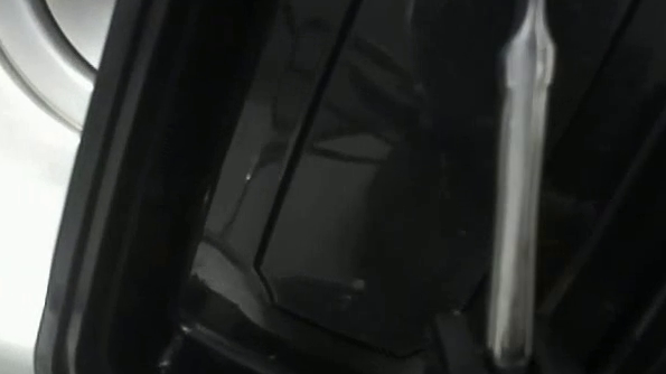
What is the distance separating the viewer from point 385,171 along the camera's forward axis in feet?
0.748

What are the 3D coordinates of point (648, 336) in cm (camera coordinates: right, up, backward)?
(7.4, -3.5, -18.9)

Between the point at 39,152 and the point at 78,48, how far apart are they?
1.31 inches

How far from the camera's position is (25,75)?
0.761 ft

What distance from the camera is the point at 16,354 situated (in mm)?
258

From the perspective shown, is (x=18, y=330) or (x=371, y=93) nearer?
(x=371, y=93)

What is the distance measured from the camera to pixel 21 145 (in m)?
0.239

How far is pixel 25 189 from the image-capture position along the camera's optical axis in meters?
0.244

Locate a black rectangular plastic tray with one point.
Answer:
(359, 223)

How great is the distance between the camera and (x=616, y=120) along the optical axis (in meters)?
0.205

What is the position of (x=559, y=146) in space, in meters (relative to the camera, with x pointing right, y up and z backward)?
(0.058, 0.010, -0.212)

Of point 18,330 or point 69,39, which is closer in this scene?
point 69,39

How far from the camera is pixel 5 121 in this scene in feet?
0.777

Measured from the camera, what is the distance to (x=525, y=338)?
15.6 centimetres

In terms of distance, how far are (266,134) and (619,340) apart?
0.105 metres

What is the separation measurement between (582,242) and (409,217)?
0.048 metres

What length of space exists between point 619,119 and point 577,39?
2.2 cm
